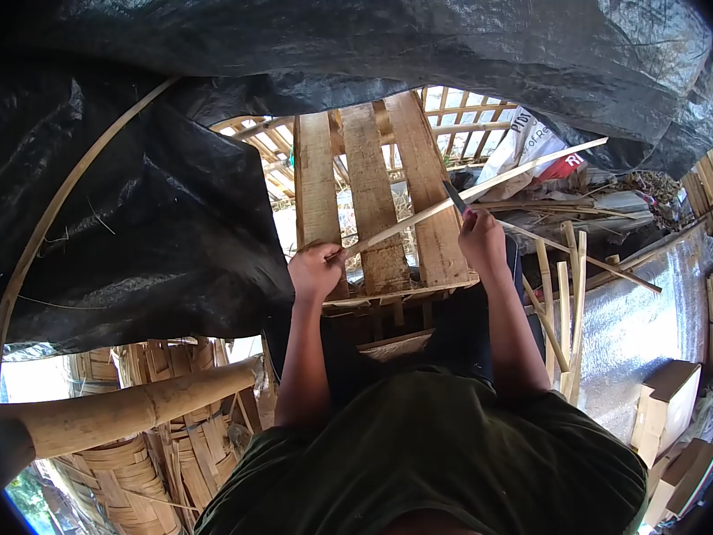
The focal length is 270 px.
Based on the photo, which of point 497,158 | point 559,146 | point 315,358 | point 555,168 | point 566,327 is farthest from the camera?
point 497,158

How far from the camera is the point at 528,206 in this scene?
1.088 m

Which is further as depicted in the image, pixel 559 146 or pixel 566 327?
pixel 559 146

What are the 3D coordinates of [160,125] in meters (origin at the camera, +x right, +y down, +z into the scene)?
(-0.591, -0.419, 0.580)

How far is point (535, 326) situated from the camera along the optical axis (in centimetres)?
58.7

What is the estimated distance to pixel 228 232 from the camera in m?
0.867

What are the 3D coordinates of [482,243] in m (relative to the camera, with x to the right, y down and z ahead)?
(0.193, -0.036, 0.386)

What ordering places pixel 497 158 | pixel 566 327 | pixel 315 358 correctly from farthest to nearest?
pixel 497 158 > pixel 566 327 > pixel 315 358

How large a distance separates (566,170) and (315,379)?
3.613 feet

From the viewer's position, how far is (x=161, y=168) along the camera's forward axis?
2.291 feet

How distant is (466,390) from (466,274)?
0.229 metres

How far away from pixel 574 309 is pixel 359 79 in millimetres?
817

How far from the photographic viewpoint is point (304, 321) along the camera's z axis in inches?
17.59

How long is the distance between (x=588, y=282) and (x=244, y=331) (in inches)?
41.71

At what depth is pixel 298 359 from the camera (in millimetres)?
429

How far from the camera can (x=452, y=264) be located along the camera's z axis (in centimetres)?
49.7

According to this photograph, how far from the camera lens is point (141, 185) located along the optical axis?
63.1 centimetres

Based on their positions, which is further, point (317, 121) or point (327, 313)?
point (327, 313)

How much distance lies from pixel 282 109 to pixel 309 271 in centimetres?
46.1

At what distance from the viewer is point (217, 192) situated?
82.7 centimetres

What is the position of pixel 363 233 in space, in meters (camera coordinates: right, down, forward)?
(0.015, -0.067, 0.546)

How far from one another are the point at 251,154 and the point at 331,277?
56.5 centimetres

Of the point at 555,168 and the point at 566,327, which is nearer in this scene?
the point at 566,327
